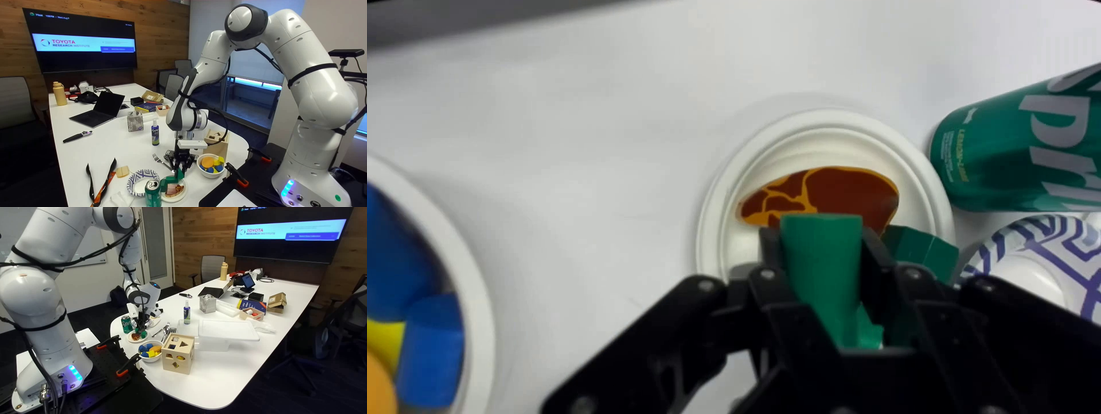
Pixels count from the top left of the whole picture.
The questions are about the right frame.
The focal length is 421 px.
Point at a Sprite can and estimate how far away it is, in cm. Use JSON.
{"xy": [1016, 143], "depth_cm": 19.9}
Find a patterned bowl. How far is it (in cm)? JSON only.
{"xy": [1061, 253], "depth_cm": 25.9}
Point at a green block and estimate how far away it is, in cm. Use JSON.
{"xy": [822, 276], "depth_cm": 14.8}
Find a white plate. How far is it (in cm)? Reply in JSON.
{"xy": [708, 213], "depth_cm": 21.7}
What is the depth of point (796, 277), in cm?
15.0
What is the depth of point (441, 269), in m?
0.179
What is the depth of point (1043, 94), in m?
0.192
